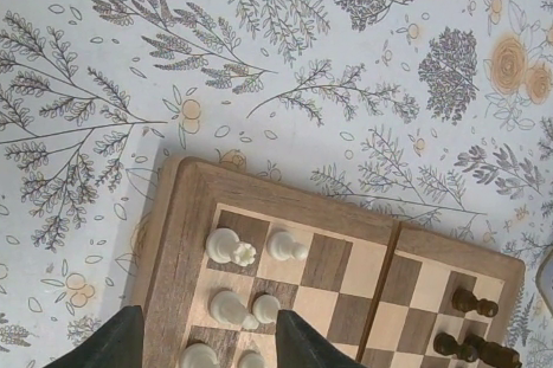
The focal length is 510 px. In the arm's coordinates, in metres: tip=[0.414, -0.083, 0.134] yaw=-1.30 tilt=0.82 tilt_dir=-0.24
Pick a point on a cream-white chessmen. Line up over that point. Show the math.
Cream-white chessmen: at (232, 250)
Going straight down, the gripper lands at: (100, 252)
Gap right in the image ≈ 0.050 m
Gap up in the image ≈ 0.005 m
Image right, in the arm's axes = (cos(yaw), sin(yaw)) = (cos(-1.30), sin(-1.30)) = (0.267, -0.964)
Image up, in the arm's axes = (-sin(yaw), cos(yaw)) = (0.964, 0.267)
Move = gap right * image right + gap up * image up = 0.050 * (0.267, -0.964) + 0.005 * (0.964, 0.267) = (0.018, -0.047) m
Target = tip + move = (0.414, -0.083) + (0.018, -0.047) = (0.432, -0.130) m
Distance to move = sqrt(0.018^2 + (-0.047)^2) = 0.050 m
Already lined up (within 0.02 m)? 0.050 >= 0.02, so no
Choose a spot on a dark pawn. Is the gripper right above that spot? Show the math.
Dark pawn: at (444, 343)
Going straight down, the gripper lands at: (100, 252)
Gap right in the image ≈ 0.226 m
Gap up in the image ≈ -0.077 m
Image right, in the arm's axes = (cos(yaw), sin(yaw)) = (cos(-1.30), sin(-1.30)) = (0.267, -0.964)
Image up, in the arm's axes = (-sin(yaw), cos(yaw)) = (0.964, 0.267)
Move = gap right * image right + gap up * image up = 0.226 * (0.267, -0.964) + (-0.077) * (0.964, 0.267) = (-0.014, -0.238) m
Target = tip + move = (0.414, -0.083) + (-0.014, -0.238) = (0.400, -0.321) m
Distance to move = sqrt((-0.014)^2 + (-0.238)^2) = 0.238 m
Lined up (within 0.02 m)? 0.238 >= 0.02, so no
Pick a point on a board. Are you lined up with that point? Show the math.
Board: at (329, 285)
Going straight down, the gripper lands at: (100, 252)
Gap right in the image ≈ 0.127 m
Gap up in the image ≈ -0.026 m
Image right, in the arm's axes = (cos(yaw), sin(yaw)) = (cos(-1.30), sin(-1.30)) = (0.267, -0.964)
Image up, in the arm's axes = (-sin(yaw), cos(yaw)) = (0.964, 0.267)
Move = gap right * image right + gap up * image up = 0.127 * (0.267, -0.964) + (-0.026) * (0.964, 0.267) = (0.009, -0.129) m
Target = tip + move = (0.414, -0.083) + (0.009, -0.129) = (0.423, -0.212) m
Distance to move = sqrt(0.009^2 + (-0.129)^2) = 0.129 m
Lined up (within 0.02 m)? 0.129 >= 0.02, so no
